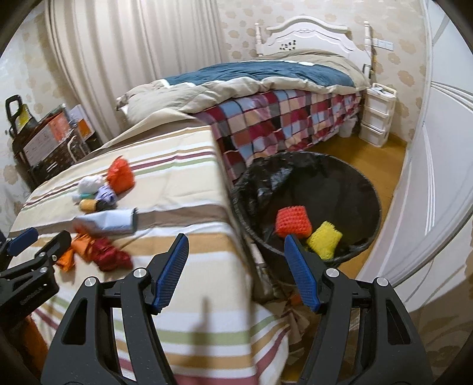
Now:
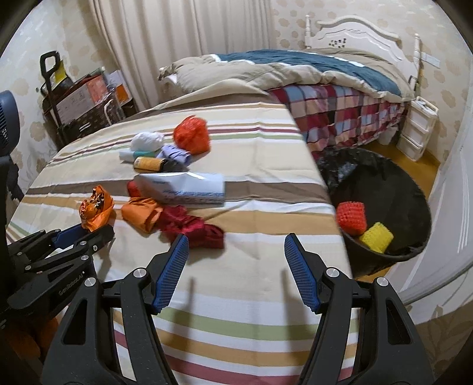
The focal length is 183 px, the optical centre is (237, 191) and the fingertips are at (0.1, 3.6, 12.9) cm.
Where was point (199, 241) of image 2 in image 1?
[113, 264]
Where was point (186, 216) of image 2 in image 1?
[107, 246]
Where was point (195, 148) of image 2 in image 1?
[121, 187]
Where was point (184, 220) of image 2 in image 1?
[103, 249]
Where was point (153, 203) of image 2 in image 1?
[88, 238]
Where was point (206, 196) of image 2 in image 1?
[119, 228]
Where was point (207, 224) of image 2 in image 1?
[119, 251]
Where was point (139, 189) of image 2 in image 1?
[79, 228]
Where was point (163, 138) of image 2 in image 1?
[101, 179]
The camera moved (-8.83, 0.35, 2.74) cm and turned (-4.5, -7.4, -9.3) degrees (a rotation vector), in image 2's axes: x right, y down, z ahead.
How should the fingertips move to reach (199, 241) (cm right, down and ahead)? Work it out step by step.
Same point in image 1: (113, 264)
Lens distortion: too large to triangulate
Depth by eye ≈ 13.9 cm
Right of the camera ≈ -3.0 cm
Down from the camera ≈ 4.0 cm
From the fingertips = (right, down, depth) - fingertips = (-3.0, 4.0, 13.9) - (0.1, 3.6, 12.9) = (-3.1, 0.4, 1.0) cm
Between the fingers? maybe
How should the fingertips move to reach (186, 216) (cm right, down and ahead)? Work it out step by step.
Same point in image 1: (107, 246)
Lens distortion: too large to triangulate
Depth by eye ≈ 15.2 cm
Right of the camera ≈ -4.4 cm
Down from the camera ≈ 2.1 cm
From the fingertips = (right, down, depth) - fingertips = (-4.4, 2.1, 15.2) - (0.1, 3.6, 12.9) = (-4.5, -1.5, 2.3) cm
Between the fingers? no
